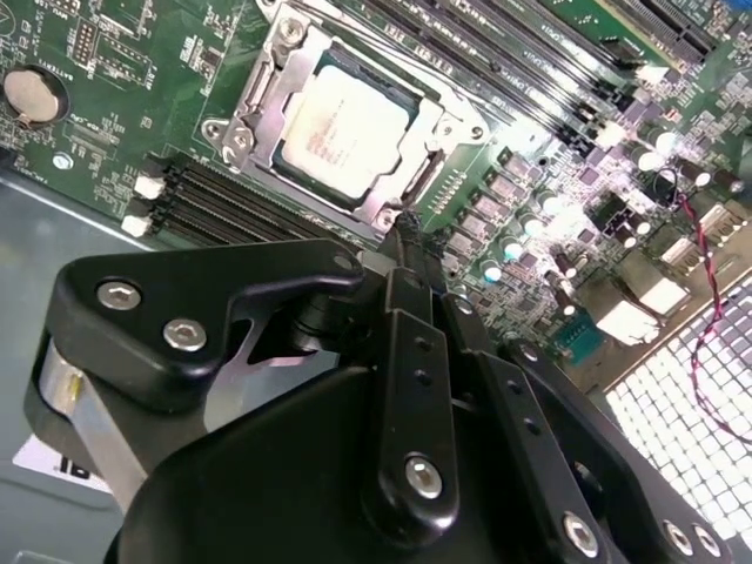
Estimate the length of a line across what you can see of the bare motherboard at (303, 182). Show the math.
Real size ≈ 30.3 cm
Edges: (39, 182), (744, 182)
Apparent size = 744 − 39 = 705 px
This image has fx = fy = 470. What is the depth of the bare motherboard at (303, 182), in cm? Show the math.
Depth = focal length × real size ÷ apparent size = 470 × 30.3 ÷ 705 = 20.2 cm
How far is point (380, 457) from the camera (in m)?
0.063
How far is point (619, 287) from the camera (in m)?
0.214
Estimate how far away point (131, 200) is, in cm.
19.1
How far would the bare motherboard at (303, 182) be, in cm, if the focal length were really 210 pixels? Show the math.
Depth = focal length × real size ÷ apparent size = 210 × 30.3 ÷ 705 = 9.0 cm
